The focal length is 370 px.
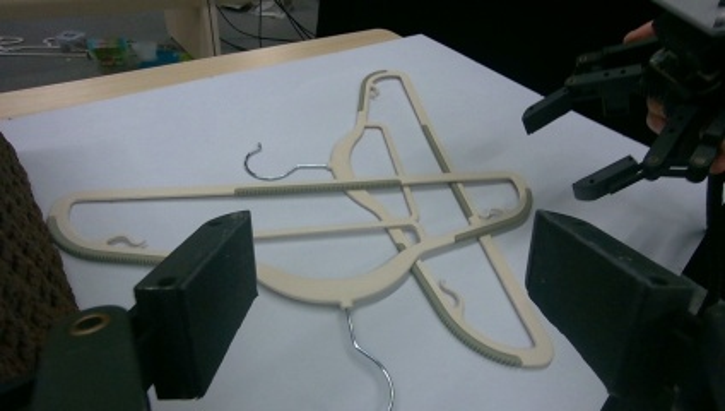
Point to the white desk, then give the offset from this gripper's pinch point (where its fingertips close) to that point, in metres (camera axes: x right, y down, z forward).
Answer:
(212, 110), offset (-0.174, -0.112, 0.293)

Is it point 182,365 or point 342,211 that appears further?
point 342,211

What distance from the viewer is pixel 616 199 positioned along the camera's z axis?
1.294ft

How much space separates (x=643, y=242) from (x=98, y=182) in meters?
0.495

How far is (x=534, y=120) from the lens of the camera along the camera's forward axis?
30.6 centimetres

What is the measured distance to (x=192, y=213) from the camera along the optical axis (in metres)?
0.299

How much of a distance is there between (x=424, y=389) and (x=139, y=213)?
248 mm

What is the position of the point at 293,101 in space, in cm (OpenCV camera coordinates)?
(-8.3, -12.4, 44.2)

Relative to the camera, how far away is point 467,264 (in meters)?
0.301

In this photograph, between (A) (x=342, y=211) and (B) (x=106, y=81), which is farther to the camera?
(B) (x=106, y=81)

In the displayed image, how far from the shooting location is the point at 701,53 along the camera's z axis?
230mm

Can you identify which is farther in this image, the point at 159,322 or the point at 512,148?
the point at 512,148

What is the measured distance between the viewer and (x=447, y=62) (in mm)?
593

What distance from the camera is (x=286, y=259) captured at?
279 mm

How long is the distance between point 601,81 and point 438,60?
0.349 metres

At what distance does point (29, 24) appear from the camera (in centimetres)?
182.4

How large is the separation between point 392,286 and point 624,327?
0.695 feet

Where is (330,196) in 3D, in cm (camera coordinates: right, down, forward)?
(-2.9, -0.9, 33.6)
